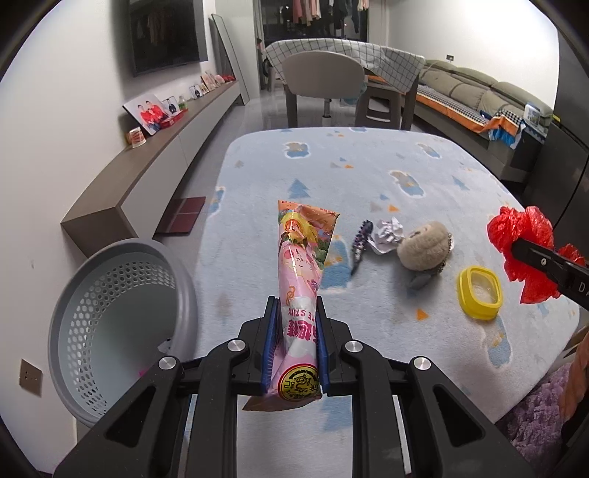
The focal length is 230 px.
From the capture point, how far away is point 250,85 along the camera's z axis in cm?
270.9

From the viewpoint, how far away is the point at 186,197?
3.604ft

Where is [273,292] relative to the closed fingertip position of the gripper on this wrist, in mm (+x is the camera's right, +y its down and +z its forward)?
(-22, 14, 103)

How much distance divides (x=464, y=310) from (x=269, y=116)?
246.7 cm

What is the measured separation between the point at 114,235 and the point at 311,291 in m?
0.699

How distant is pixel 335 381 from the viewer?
0.216 feet

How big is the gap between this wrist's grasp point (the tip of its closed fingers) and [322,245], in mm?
40

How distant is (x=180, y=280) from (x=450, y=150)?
71.8cm

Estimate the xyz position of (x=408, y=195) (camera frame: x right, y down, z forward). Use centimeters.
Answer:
(19.4, -8.7, 34.5)

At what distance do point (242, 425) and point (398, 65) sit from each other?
139.7cm

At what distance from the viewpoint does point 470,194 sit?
0.355m

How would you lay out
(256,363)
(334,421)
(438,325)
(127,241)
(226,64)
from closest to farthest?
(256,363) < (334,421) < (438,325) < (127,241) < (226,64)

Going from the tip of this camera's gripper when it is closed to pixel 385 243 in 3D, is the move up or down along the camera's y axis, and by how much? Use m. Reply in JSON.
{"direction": "up", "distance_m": 0.038}

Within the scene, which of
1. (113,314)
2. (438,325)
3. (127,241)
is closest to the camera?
(438,325)

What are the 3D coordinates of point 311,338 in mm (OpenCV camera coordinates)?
(7, 38, 89)

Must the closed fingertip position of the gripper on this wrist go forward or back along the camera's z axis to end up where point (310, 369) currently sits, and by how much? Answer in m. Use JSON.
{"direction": "back", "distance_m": 0.050}

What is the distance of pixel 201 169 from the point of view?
1.316 m

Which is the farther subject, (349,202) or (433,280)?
(349,202)

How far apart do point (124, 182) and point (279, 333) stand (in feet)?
2.405

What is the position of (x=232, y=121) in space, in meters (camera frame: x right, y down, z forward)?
(-0.659, -1.324, 2.073)

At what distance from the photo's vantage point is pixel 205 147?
61.98 inches

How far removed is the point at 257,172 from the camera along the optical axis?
1.293ft

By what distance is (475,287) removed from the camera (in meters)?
0.219

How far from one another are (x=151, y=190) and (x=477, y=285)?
88.4 centimetres

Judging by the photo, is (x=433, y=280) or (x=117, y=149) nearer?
(x=433, y=280)

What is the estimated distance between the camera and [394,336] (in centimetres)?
19.4
